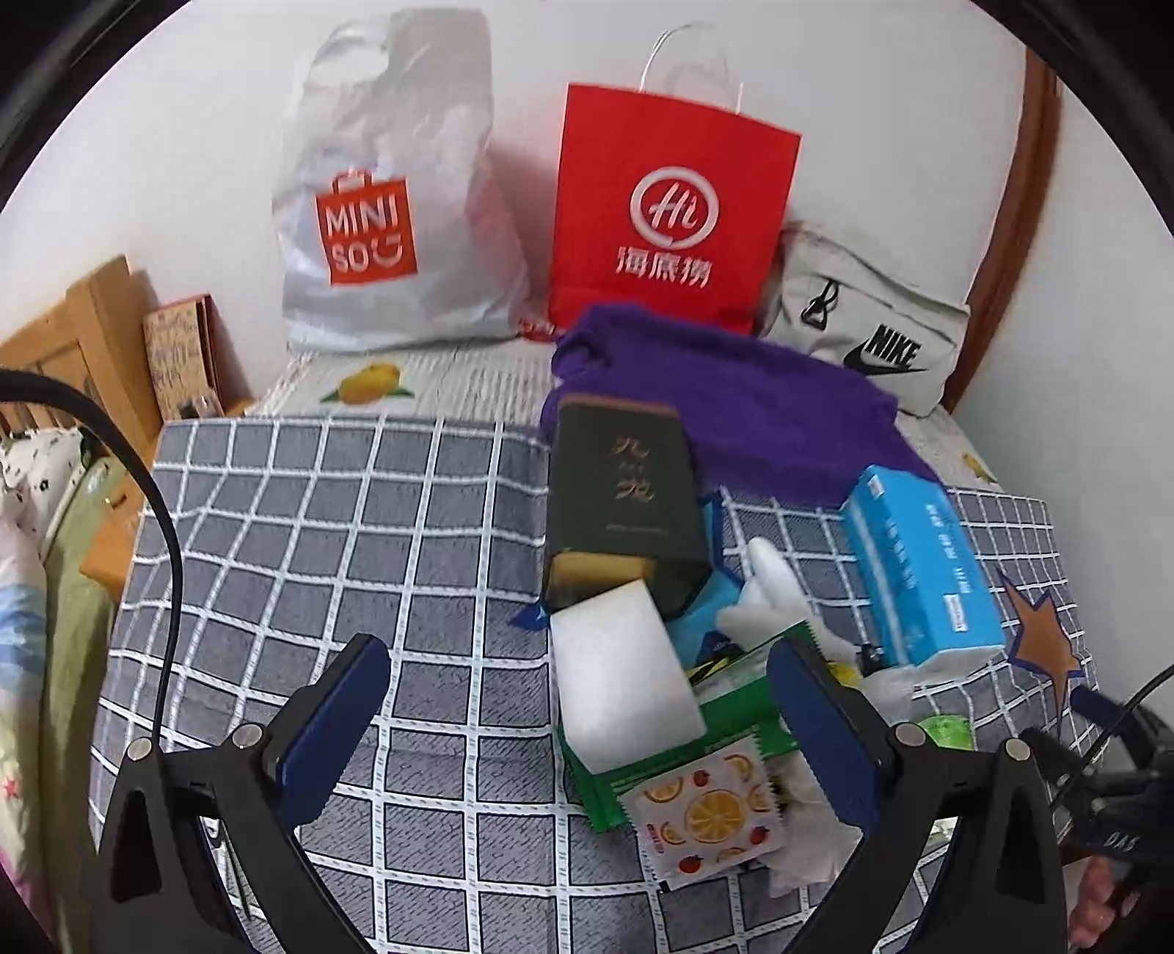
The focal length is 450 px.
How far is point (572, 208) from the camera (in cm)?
36.8
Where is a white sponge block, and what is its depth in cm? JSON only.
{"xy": [624, 676], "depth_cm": 16.7}
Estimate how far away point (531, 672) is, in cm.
22.0
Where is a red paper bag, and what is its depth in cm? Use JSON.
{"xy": [668, 213], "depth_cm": 36.3}
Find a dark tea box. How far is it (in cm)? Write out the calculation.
Position in the image: (624, 485)
Opposite edges: (548, 502), (701, 511)
Apparent size = √((701 - 548)² + (511 - 502)²) = 153 px
Physical size ≈ 7.9 cm
Distance from the camera = focal length × physical size / apparent size = 450 × 7.9 / 153 = 23.2 cm
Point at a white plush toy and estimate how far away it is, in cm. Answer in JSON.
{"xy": [771, 602], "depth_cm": 23.8}
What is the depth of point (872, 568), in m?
0.275
